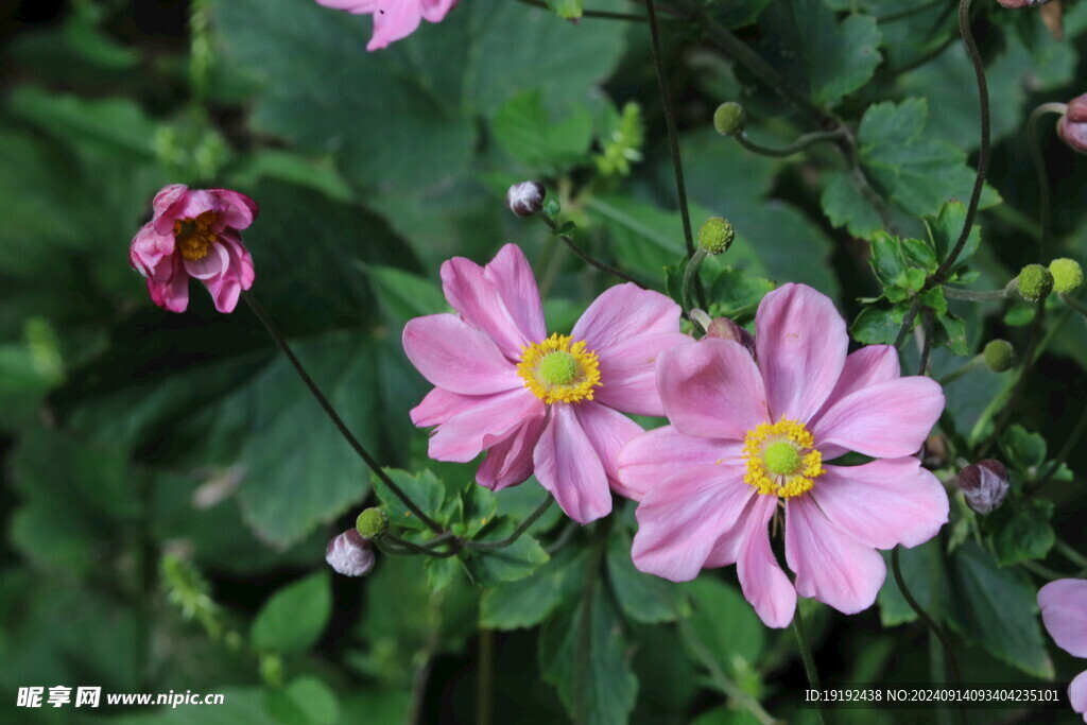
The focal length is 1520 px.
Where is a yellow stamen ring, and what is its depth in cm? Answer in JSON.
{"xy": [559, 369], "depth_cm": 28.2}
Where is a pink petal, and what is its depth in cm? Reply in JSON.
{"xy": [799, 350], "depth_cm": 26.9}
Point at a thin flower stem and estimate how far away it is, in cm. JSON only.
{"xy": [332, 413], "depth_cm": 27.9}
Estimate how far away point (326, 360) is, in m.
0.408
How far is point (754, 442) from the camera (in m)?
0.278
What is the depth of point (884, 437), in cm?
26.8
